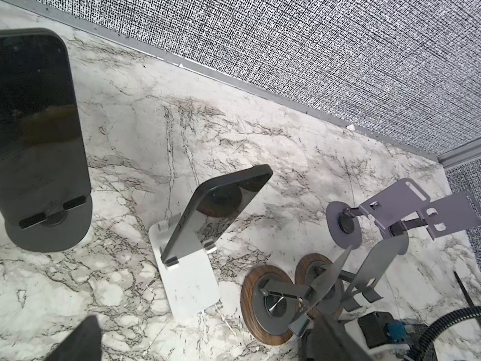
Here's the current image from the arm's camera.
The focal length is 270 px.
If a marble started at the black phone and rolled straight toward the right edge of the photo, would it cross the photo's centre line? Answer: yes
If the dark round phone stand at (48,230) were knocked straight sideways toward the farther of the photo's left and right edges, which edge would it head for, left or right? Answer: right
Scanning sideways across the image, starting from which edge, left or right, would the black phone turn up later? Answer: right
